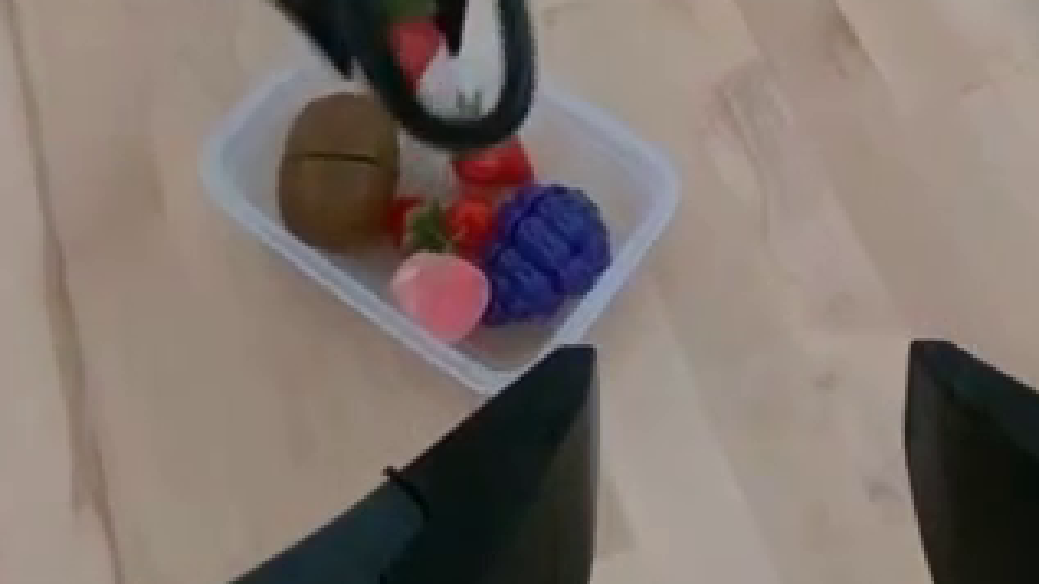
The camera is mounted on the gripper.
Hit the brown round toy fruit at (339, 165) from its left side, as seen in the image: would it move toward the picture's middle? yes
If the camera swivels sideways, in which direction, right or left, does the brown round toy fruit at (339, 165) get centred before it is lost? left
